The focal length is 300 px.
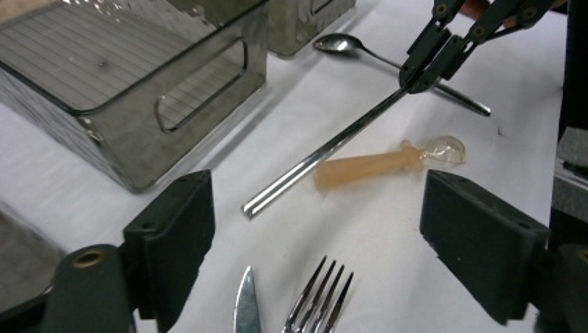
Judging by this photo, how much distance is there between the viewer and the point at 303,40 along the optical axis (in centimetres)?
29.6

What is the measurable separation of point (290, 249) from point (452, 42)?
0.15 metres

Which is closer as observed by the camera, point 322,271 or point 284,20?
point 322,271

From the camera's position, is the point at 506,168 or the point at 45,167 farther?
the point at 506,168

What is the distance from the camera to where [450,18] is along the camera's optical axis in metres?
0.18

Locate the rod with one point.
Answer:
(326,149)

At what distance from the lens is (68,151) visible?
21.5cm

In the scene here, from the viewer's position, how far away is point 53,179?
0.659ft

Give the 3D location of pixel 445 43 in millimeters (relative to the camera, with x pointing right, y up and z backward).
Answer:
(90, 73, -176)

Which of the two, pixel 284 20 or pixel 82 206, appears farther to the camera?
pixel 284 20

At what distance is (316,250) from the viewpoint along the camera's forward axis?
7.35 inches

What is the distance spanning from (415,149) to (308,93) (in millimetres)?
105

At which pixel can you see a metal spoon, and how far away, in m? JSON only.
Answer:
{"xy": [339, 43], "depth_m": 0.305}

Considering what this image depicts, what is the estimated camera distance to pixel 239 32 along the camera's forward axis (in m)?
0.20

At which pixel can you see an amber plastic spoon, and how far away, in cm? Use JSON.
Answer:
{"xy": [380, 165], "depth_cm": 21.5}

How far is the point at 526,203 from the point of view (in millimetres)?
219

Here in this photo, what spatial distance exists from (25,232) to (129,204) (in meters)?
0.06

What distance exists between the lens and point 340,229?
196 mm

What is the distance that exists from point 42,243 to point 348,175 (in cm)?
17.7

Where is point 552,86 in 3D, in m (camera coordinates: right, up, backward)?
(0.264, 0.082, -0.304)
